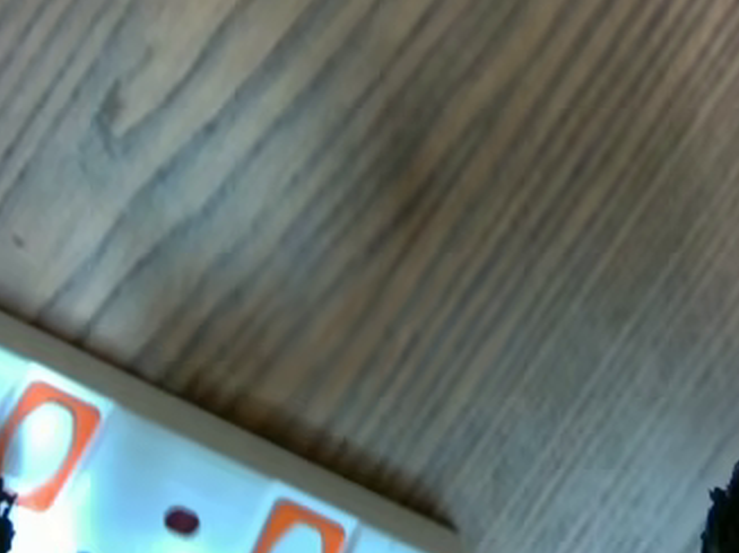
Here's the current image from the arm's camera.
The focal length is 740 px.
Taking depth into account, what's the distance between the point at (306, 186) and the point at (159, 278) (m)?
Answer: approx 0.038 meters
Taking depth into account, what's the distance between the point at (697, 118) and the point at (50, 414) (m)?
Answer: approx 0.150 meters
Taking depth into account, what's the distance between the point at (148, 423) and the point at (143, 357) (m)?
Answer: approx 0.022 meters
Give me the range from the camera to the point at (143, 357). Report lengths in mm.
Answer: The depth is 165 millimeters.
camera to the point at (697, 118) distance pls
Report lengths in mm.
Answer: 162 millimeters.
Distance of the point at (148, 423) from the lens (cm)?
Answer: Close to 14.7 centimeters.
